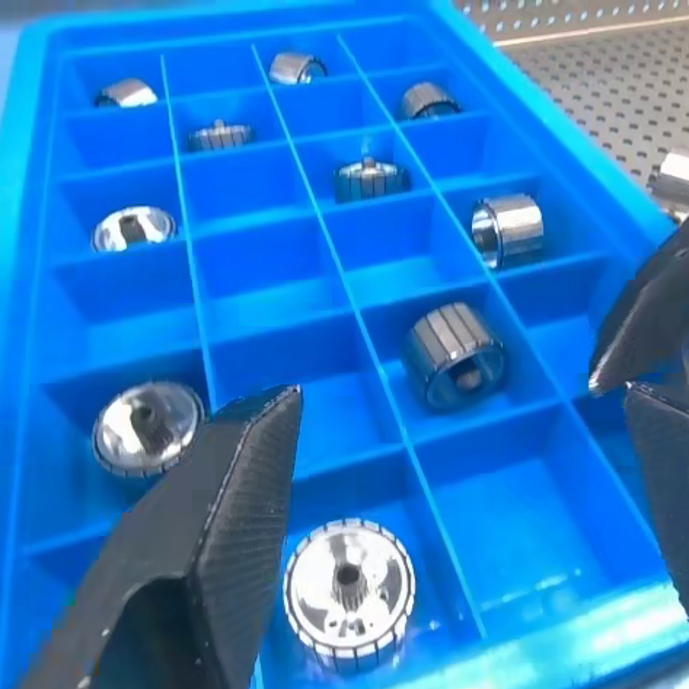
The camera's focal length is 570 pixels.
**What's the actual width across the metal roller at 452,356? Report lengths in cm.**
About 3.3cm

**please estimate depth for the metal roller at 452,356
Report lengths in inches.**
About 7.5in

